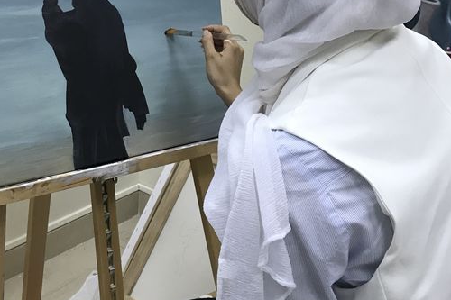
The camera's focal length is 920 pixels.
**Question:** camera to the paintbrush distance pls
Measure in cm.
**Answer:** approx. 186 cm

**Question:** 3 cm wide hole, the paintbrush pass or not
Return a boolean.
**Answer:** true

